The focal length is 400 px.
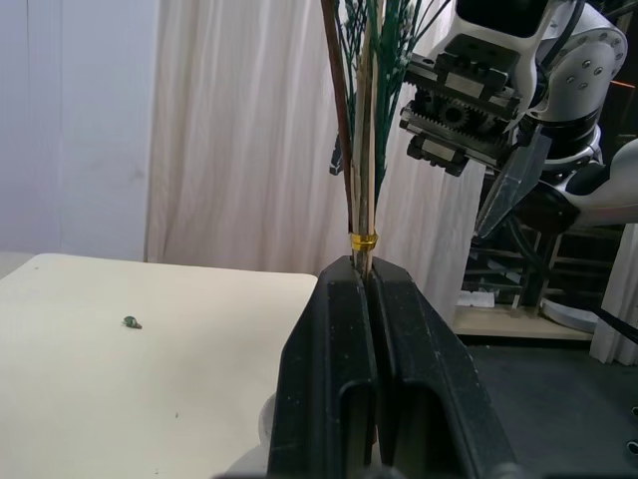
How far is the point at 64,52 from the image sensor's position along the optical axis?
0.914m

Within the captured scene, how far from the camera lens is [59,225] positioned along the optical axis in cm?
101.0

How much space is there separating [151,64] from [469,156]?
3.331 feet

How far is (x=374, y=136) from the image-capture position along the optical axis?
0.080m

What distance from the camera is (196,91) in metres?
1.032

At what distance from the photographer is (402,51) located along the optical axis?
7.8 cm

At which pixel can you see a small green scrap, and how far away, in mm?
(133, 321), 458 mm

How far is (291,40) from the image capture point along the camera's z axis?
3.293 feet

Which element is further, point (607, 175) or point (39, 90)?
point (39, 90)

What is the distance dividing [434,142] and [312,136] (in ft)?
2.894

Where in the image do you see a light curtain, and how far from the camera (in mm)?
(240, 131), 1057 mm

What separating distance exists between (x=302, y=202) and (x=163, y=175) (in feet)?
1.283

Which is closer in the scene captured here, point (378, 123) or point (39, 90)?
point (378, 123)

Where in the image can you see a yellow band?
(364,240)

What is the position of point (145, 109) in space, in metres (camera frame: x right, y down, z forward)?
(-0.457, -0.347, 1.019)

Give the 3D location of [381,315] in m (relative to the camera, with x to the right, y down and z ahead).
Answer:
(0.011, 0.013, 0.069)

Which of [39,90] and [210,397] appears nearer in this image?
[210,397]

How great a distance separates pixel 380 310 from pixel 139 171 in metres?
1.121

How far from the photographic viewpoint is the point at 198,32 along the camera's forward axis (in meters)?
1.000

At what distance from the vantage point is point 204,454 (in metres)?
0.290

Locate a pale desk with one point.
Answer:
[141, 370]
